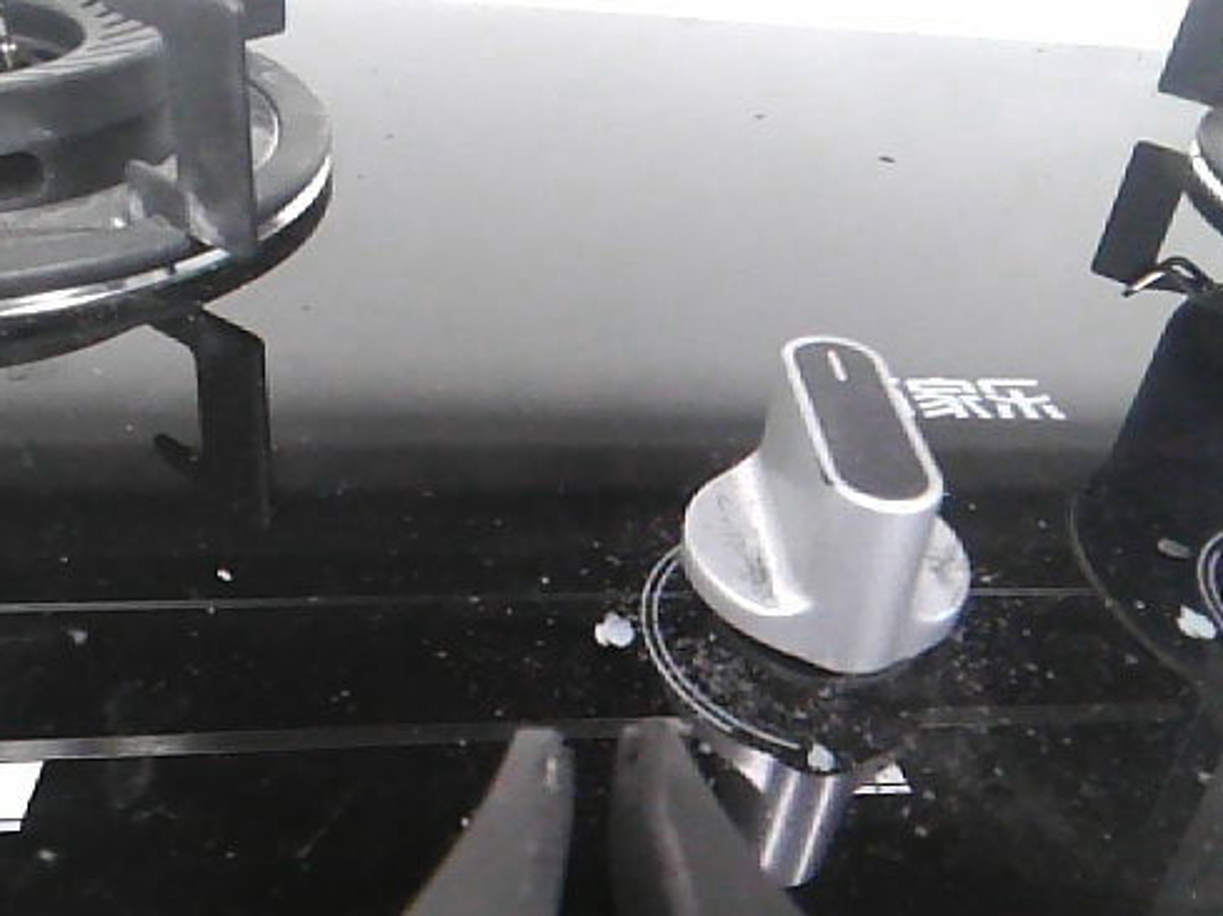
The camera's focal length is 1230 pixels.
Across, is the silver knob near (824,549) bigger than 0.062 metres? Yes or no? no
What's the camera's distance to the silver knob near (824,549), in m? About 0.161 metres.
